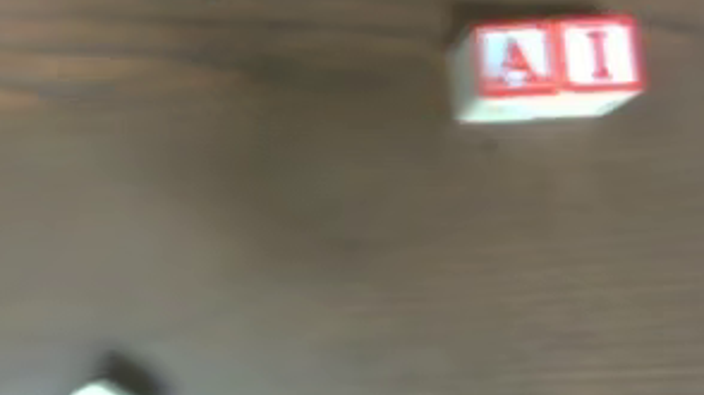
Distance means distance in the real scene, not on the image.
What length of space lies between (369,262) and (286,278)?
3.4cm

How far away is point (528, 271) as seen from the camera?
1.062 feet

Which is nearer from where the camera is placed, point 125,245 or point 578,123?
point 125,245

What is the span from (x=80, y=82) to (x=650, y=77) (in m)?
0.232

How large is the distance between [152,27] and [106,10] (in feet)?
0.068

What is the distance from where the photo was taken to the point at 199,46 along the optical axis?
12.59 inches

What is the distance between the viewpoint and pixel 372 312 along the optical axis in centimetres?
31.1

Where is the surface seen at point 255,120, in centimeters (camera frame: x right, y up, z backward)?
(-4.0, 3.1, -31.8)

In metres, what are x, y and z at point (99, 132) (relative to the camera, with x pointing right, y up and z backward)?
(-0.103, 0.027, -0.306)

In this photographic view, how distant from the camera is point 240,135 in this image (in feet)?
1.035

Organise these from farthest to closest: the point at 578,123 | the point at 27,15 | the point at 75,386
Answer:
the point at 578,123, the point at 27,15, the point at 75,386

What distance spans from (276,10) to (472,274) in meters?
0.133

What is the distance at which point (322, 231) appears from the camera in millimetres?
313

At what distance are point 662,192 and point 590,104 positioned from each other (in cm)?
4.8

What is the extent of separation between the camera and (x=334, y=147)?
32.1cm

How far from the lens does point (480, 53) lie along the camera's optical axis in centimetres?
30.5

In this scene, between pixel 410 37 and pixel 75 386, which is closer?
pixel 75 386

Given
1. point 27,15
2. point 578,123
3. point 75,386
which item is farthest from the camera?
point 578,123

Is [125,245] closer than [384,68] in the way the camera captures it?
Yes

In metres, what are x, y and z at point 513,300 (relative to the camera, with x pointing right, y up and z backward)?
(0.061, -0.041, -0.321)

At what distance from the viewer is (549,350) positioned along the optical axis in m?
0.319

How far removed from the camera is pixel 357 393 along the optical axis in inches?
11.96

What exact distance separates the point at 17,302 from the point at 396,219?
15.4cm
